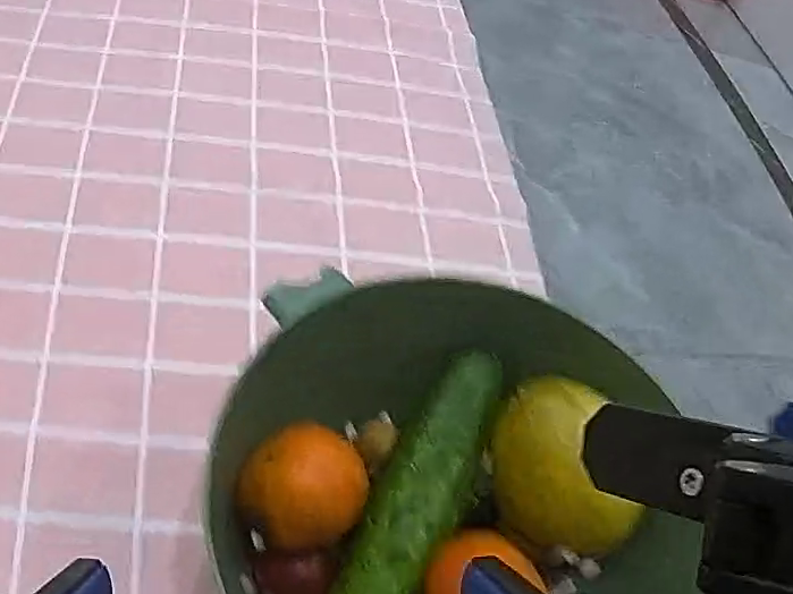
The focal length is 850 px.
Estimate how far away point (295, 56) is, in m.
0.528
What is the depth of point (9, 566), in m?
0.316
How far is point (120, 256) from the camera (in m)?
0.409
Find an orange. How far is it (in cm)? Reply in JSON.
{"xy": [303, 484], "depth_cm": 29.9}
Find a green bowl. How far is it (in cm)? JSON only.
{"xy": [367, 350], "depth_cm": 33.7}
